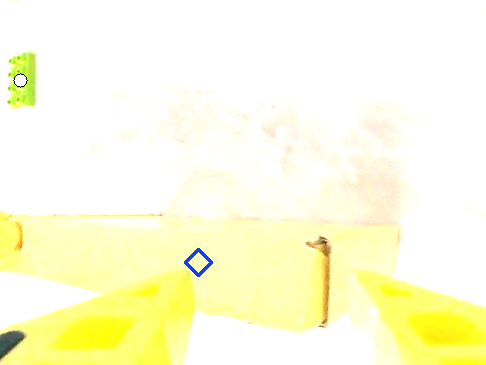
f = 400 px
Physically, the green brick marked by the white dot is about 7 centimeters in length.
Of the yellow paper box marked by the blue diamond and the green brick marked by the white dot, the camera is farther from the green brick.
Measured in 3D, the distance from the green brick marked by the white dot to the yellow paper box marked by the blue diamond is 39 centimeters.
